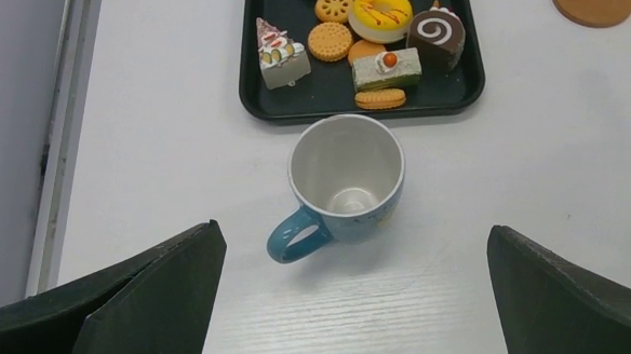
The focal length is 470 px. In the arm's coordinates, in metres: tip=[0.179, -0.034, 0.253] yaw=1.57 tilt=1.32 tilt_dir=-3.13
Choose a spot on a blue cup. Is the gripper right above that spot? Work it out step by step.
Blue cup: pixel (347, 169)
Going straight down, the gripper lands at: (376, 332)
Offset right in the picture: about -0.024 m
Offset up in the picture: about 0.126 m
Picture right, in the arm's axes = (cos(yaw), sin(yaw)) = (cos(1.57), sin(1.57)) = (0.001, 1.000)
Picture up, in the arm's axes = (-sin(yaw), cos(yaw)) = (-1.000, 0.001)
Move = offset right * picture right + offset up * picture up = -0.024 * (0.001, 1.000) + 0.126 * (-1.000, 0.001) = (-0.126, -0.024) m
Target = tip + move = (0.179, -0.034) + (-0.126, -0.024) = (0.053, -0.058) m
Distance to move = sqrt((-0.126)^2 + (-0.024)^2) = 0.128 m
Lined up (within 0.02 m)? 0.128 >= 0.02, so no
